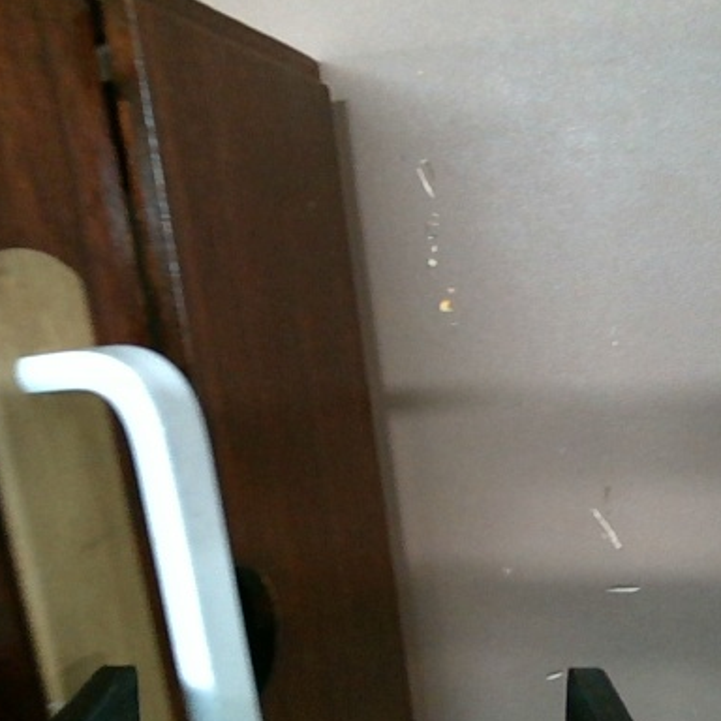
Prompt: Tell me the gap between the fingertips and the white U-shaped bar handle. Use a full sentence.
Response: The white U-shaped bar handle sits 7.7 centimetres from the gripper's fingertips.

